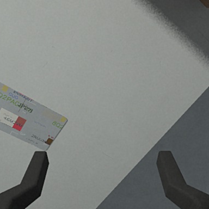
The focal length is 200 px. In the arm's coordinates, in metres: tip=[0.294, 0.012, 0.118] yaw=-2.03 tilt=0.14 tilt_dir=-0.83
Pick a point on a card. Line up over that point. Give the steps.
Card: pixel (19, 116)
Going straight down, the gripper lands at: (97, 96)
Gap right in the image ≈ -0.086 m
Gap up in the image ≈ -0.021 m
Image right, in the arm's axes = (cos(yaw), sin(yaw)) = (cos(-2.03), sin(-2.03)) = (-0.443, -0.896)
Image up, in the arm's axes = (-sin(yaw), cos(yaw)) = (0.896, -0.443)
Move = gap right × image right + gap up × image up = -0.086 × (-0.443, -0.896) + (-0.021) × (0.896, -0.443) = (0.019, 0.086) m
Target = tip + move = (0.294, 0.012) + (0.019, 0.086) = (0.313, 0.098) m
Distance to move = √(0.019² + 0.086²) = 0.088 m
Already lined up (within 0.02 m)? 0.088 ≥ 0.02, so no
